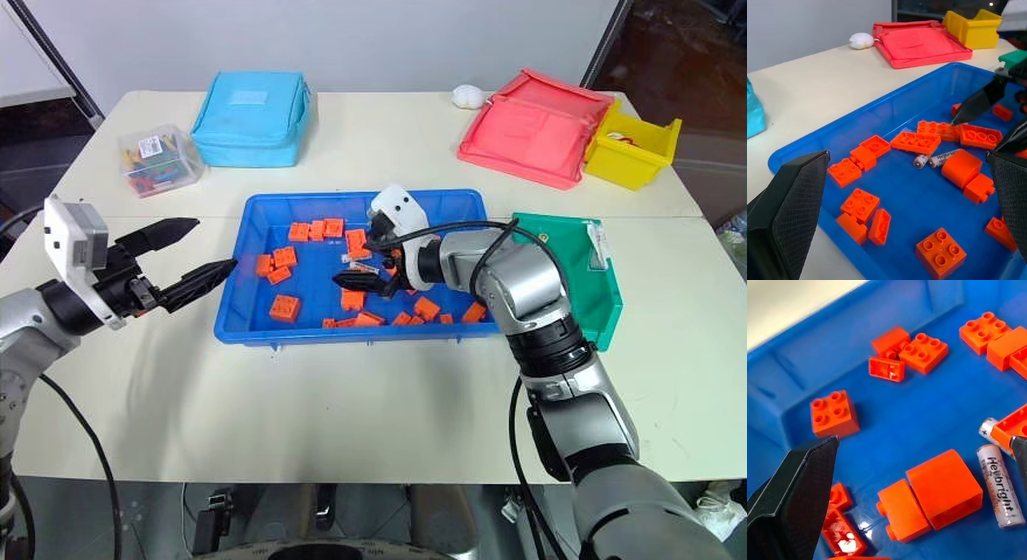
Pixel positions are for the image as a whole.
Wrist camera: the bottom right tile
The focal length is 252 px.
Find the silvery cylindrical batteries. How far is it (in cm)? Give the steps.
Pixel: (999, 486)
Opposite edges: (986, 445), (1012, 526)
Span in the image = √((1012 − 986)² + (526 − 445)²) = 85 px
Real span ≈ 4.8 cm
Depth = focal length × real span ÷ span in the image = 252 × 4.8 ÷ 85 = 14.2 cm
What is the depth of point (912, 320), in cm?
24.0
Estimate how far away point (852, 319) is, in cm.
21.2
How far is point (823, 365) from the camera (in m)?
0.224
